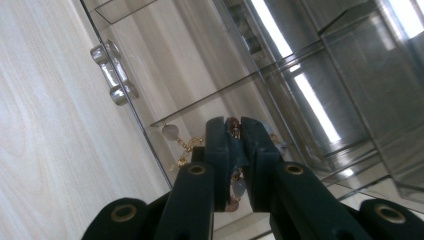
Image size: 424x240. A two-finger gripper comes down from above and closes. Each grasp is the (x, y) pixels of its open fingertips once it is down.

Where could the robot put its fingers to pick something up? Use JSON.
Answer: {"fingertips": [[105, 95], [152, 74]]}

